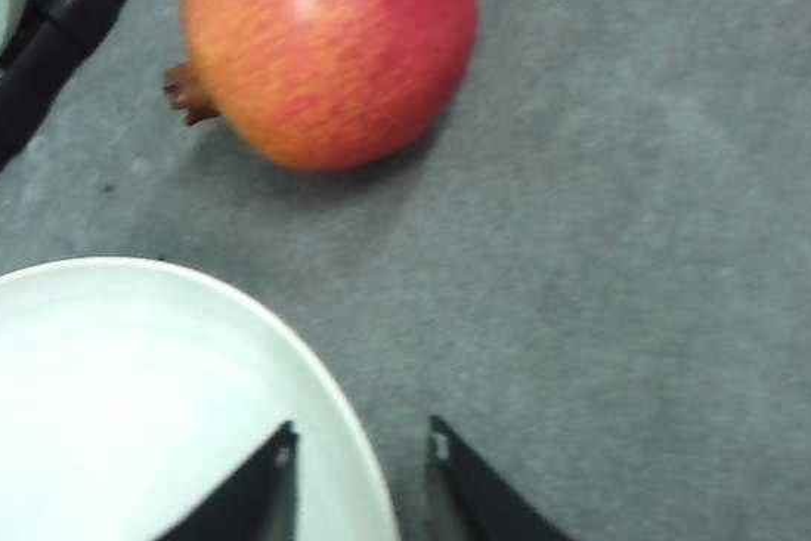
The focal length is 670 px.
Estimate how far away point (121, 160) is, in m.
0.250
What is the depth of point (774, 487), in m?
0.140
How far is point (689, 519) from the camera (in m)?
0.142
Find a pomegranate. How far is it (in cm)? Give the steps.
Location: (330, 33)
Opposite edges: (188, 48), (470, 48)
Apparent span = 470 - 188 = 282 px
True span ≈ 7.2 cm
Depth = focal length * true span / apparent span = 670 * 7.2 / 282 = 17.1 cm
